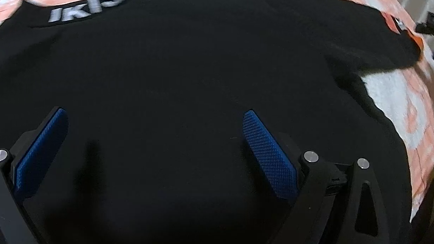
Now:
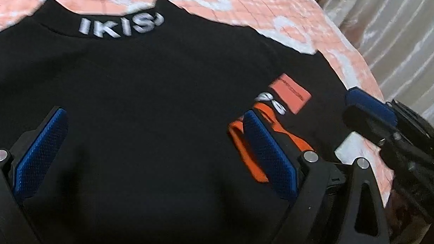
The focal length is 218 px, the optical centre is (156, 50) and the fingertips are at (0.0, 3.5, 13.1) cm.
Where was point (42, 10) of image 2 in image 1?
[18, 11]
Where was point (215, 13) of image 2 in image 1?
out of view
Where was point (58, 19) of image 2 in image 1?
[32, 15]
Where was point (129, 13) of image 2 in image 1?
out of view
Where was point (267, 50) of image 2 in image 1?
out of view
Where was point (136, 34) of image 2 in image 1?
[106, 9]
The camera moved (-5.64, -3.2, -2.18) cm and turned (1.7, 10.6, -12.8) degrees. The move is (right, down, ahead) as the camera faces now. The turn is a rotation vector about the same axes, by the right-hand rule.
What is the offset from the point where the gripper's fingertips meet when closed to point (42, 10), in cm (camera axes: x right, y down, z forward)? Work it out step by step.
Match in image 1: (18, 11)
Lens distortion: too large to triangulate
Estimated depth ≈ 19.0 cm
Right of the camera ≈ -11.1 cm
Down from the camera ≈ -3.9 cm
From the fingertips = (right, down, depth) − fingertips = (-11.1, -3.9, 19.0) − (0.0, 3.5, 13.1) = (-11.1, -7.4, 5.9) cm
Is that point where the fingertips would close? no
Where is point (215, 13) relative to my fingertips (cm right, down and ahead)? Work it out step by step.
Match in image 1: out of view, so can't triangulate
Estimated depth ≈ 31.2 cm
Right of the camera ≈ 8.8 cm
Down from the camera ≈ -5.4 cm
From the fingertips = (right, down, depth) − fingertips = (8.8, -5.4, 31.2) − (0.0, 3.5, 13.1) = (8.8, -8.9, 18.1) cm
Is that point where the fingertips would close? no
